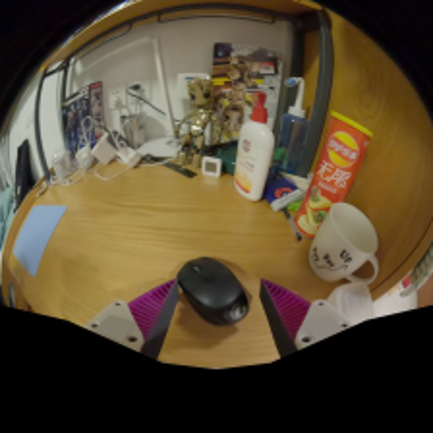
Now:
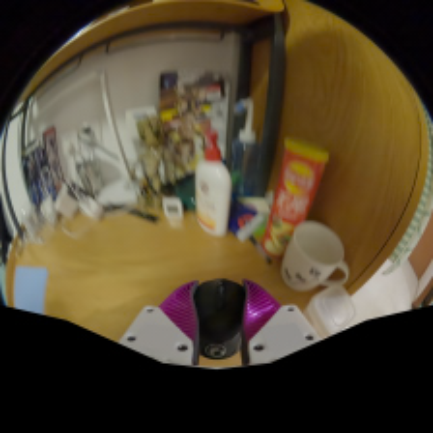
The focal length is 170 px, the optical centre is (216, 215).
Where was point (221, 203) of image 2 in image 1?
[260, 165]
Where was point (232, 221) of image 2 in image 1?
[269, 190]
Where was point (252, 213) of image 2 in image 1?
[290, 187]
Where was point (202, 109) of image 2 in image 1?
[254, 81]
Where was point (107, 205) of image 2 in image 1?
[145, 156]
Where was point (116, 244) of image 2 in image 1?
[146, 190]
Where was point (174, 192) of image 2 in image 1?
[216, 153]
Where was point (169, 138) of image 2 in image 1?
[219, 103]
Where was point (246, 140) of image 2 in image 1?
[295, 114]
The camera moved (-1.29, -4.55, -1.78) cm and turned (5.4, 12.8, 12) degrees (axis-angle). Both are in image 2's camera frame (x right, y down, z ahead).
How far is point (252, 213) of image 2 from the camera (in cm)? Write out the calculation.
In image 1: (290, 187)
Lens distortion: too large to triangulate
Estimated depth ≈ 37.2 cm
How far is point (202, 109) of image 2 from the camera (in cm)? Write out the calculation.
In image 1: (254, 81)
Lens distortion: too large to triangulate
Estimated depth ≈ 39.3 cm
